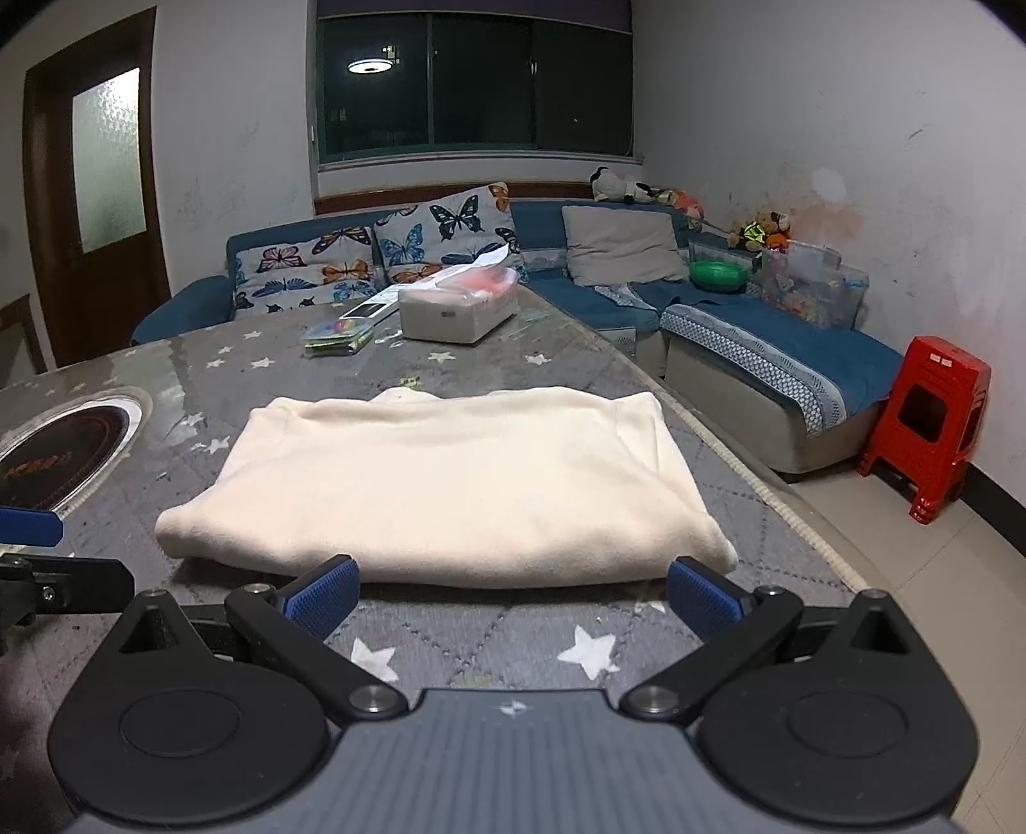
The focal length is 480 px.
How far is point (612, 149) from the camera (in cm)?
273.2
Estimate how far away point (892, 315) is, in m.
1.374
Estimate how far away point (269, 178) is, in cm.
170.9
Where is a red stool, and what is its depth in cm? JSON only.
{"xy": [921, 398], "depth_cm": 107.4}
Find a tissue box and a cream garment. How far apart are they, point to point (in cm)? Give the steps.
Tissue box: pixel (457, 311), depth ≈ 44.3 cm
Cream garment: pixel (539, 487), depth ≈ 22.2 cm
Gap across the image ≈ 16.2 cm
Depth gap = 44.3 - 22.2 = 22.1 cm
Distance = √(gap across the image² + depth gap²) = √(16.2² + 22.1²) = 27.4 cm
